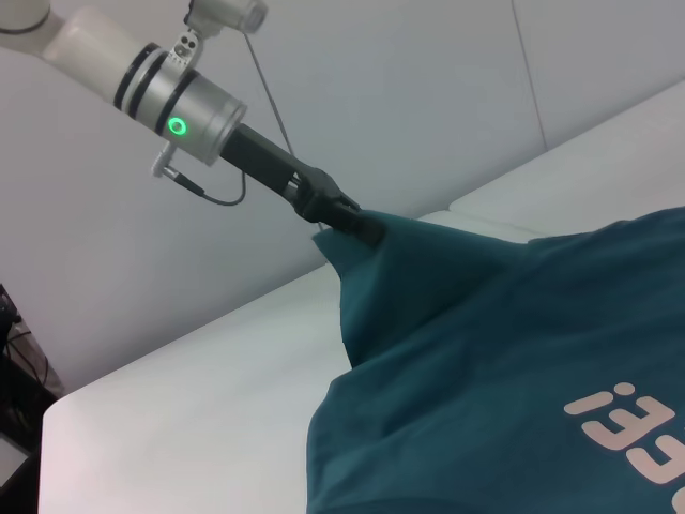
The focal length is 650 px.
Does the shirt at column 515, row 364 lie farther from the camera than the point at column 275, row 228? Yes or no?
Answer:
No
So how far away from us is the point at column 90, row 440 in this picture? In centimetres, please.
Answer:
I'd say 67.1 cm.
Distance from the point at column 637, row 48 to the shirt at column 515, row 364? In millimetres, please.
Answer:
~740 mm
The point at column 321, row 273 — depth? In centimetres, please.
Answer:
That's 86.7 cm.
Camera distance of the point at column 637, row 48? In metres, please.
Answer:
It's 1.039 m away.
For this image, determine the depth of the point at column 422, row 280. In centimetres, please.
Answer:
It's about 60.2 cm away.
